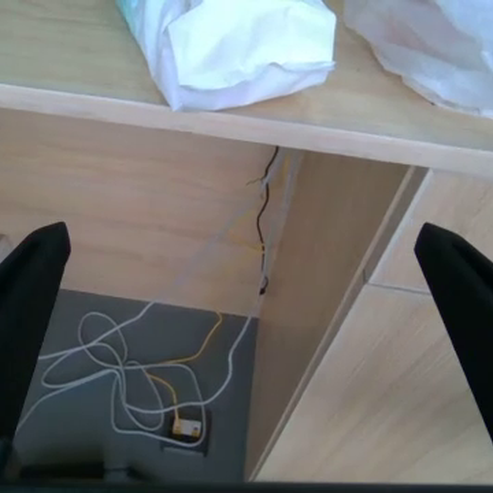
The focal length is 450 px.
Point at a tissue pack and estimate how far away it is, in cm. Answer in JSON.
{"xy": [228, 49], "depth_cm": 26.7}
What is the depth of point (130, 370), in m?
1.112
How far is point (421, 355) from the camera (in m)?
0.484
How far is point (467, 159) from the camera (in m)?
0.300
